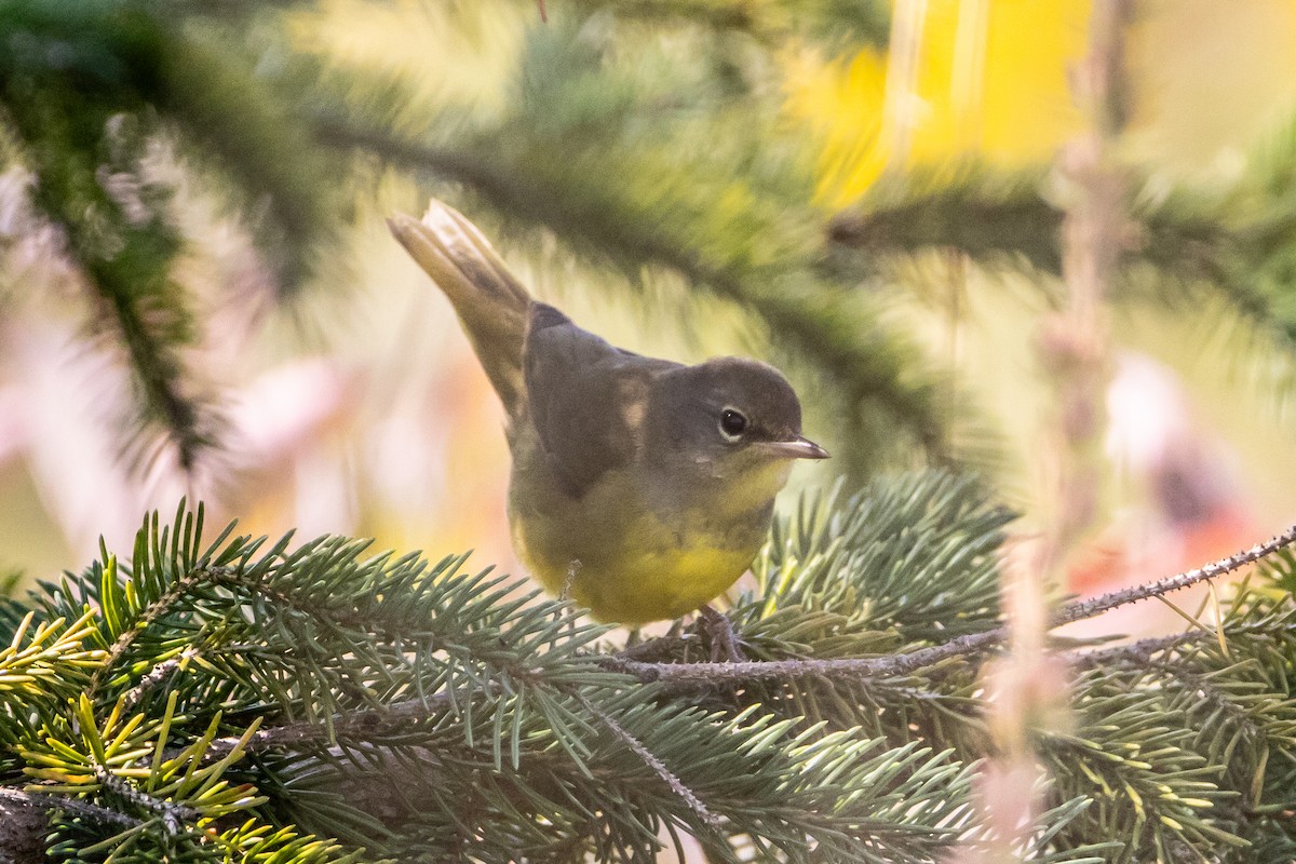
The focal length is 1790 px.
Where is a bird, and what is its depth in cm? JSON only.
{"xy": [617, 444], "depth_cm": 33.3}
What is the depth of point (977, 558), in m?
0.27
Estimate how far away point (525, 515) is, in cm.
32.6
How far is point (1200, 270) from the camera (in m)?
0.32
